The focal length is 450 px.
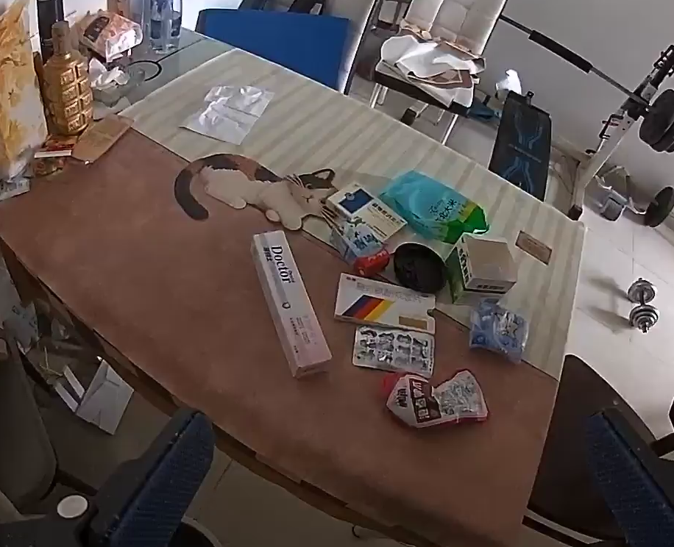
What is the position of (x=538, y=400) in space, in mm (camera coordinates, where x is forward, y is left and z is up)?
(594, -289, -186)

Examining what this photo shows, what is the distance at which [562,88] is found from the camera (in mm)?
2164

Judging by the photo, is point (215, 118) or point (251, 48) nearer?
point (215, 118)

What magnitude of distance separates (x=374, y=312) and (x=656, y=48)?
232.3cm

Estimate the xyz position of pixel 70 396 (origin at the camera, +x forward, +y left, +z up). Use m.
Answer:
(1.036, 0.730, -0.322)

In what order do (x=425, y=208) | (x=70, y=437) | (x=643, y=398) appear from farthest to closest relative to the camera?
(x=643, y=398) → (x=70, y=437) → (x=425, y=208)

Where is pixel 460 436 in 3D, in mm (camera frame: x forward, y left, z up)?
(541, -155, -211)

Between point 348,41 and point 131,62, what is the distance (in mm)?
688

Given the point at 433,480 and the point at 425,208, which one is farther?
the point at 425,208

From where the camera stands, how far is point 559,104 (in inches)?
88.27

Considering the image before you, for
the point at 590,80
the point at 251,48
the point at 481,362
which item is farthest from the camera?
the point at 590,80

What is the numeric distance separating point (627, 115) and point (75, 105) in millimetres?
2314

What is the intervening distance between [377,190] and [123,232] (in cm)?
42.8

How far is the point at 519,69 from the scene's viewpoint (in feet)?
7.259

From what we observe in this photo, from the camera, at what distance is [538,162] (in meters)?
1.948

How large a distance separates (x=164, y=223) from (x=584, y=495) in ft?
3.453

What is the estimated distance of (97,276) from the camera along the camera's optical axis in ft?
1.860

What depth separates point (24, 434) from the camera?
657 mm

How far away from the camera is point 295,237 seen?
2.228 ft

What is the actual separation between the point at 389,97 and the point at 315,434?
2138 mm

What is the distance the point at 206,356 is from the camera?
54.1cm

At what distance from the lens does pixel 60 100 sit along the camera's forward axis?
0.634 m

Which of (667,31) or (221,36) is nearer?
(221,36)
